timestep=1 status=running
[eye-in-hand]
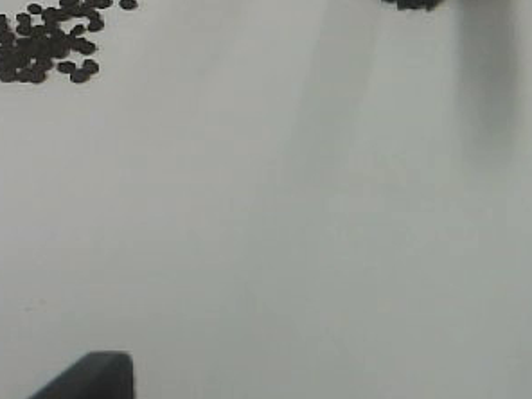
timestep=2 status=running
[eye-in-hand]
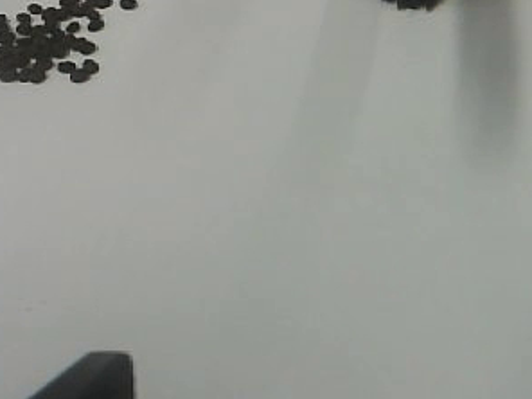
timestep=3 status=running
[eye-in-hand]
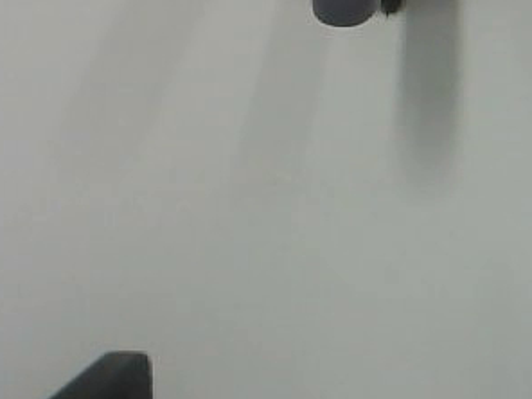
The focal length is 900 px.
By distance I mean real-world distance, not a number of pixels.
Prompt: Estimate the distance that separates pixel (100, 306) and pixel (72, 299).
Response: 1.3 centimetres.

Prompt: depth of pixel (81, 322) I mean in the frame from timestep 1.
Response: 41.2 centimetres.

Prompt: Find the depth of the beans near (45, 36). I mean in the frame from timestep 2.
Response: 53.5 centimetres.

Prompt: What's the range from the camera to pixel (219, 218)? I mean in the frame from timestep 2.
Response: 43.5 centimetres.

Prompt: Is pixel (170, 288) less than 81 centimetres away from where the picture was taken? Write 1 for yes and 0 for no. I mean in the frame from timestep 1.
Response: 1

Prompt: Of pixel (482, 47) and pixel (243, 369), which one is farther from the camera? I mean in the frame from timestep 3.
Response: Pixel (482, 47).

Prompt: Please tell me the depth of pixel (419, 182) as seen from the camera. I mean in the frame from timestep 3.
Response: 43.0 centimetres.

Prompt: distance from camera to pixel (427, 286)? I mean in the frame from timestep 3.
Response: 39.4 centimetres.

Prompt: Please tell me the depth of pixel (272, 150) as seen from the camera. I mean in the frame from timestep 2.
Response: 45.7 centimetres.

